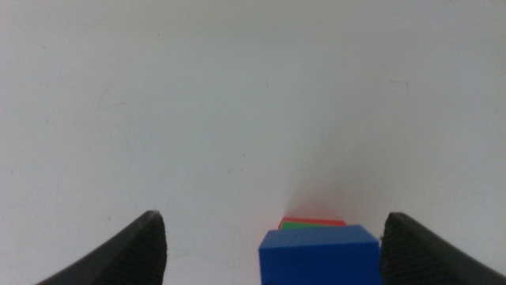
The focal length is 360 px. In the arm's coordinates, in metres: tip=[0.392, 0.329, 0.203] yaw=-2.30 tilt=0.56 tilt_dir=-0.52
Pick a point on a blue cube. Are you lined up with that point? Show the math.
Blue cube: pixel (318, 253)
Going straight down, the gripper lands at: (288, 225)
Offset right in the image ≈ 0.017 m
Offset up in the image ≈ -0.009 m
Image right, in the arm's axes = (cos(yaw), sin(yaw)) = (cos(-2.30), sin(-2.30)) = (-0.666, -0.746)
Image up, in the arm's axes = (-sin(yaw), cos(yaw)) = (0.746, -0.666)
Move = offset right * image right + offset up * image up = 0.017 * (-0.666, -0.746) + (-0.009) * (0.746, -0.666) = (-0.018, -0.007) m
Goal = tip + move = (0.392, 0.329) + (-0.018, -0.007) = (0.374, 0.322) m
Length of the move = sqrt((-0.018)^2 + (-0.007)^2) = 0.019 m
Lined up (within 0.02 m)? 0.019 < 0.02, so yes
